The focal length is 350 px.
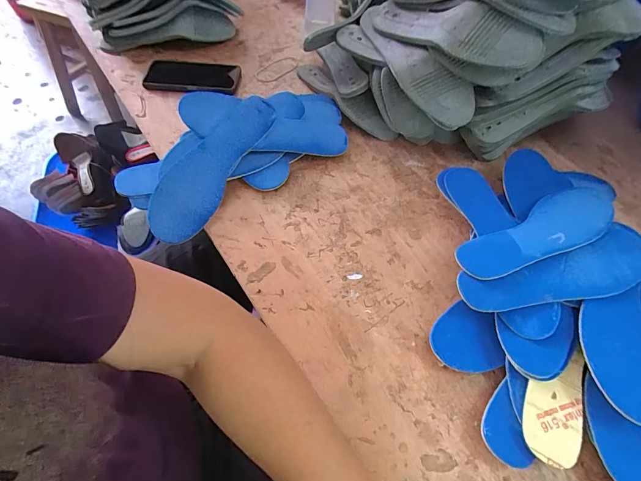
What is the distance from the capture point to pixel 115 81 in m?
0.632

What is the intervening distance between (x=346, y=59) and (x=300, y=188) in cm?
25.7

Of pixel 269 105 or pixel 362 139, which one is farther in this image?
pixel 362 139

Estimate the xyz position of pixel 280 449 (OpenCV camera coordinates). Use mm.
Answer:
(-30, 159, 264)

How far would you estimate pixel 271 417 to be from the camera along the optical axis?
0.859 feet

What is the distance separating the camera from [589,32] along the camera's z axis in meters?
0.450

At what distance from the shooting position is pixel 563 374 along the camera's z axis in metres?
0.357

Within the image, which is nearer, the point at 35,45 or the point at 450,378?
the point at 450,378

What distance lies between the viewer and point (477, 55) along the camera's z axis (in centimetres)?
42.9

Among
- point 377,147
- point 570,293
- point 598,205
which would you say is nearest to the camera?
point 570,293

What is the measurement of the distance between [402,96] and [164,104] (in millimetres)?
401

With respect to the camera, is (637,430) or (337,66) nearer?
(637,430)

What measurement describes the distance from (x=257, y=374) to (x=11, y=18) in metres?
2.757

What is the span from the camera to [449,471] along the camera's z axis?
326mm

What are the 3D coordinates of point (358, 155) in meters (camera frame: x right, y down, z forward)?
(0.061, -0.134, 0.550)

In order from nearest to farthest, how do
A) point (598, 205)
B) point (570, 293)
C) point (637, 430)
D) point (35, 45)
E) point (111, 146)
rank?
point (637, 430) < point (570, 293) < point (598, 205) < point (111, 146) < point (35, 45)

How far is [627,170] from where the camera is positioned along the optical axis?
0.574 meters

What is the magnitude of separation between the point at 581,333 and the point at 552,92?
0.334 meters

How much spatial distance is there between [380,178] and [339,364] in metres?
0.283

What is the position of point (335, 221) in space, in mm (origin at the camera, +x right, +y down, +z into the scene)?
(21, -27, 479)

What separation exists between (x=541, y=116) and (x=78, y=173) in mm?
1346

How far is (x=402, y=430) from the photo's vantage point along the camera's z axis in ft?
1.124

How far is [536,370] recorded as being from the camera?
1.151ft
